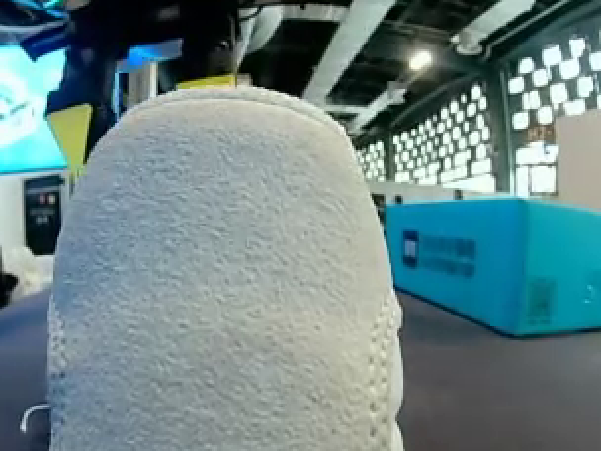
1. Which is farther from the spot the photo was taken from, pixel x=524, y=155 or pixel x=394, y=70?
The farther one is pixel x=394, y=70.
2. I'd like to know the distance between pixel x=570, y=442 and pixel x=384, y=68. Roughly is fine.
25 feet
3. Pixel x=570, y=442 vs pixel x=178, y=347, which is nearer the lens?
I'd say pixel x=178, y=347.
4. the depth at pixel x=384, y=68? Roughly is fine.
The depth is 23 feet.
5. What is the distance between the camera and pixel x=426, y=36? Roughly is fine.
Close to 21 feet.
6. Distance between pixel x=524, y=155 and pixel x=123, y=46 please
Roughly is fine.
That's roughly 22 feet.
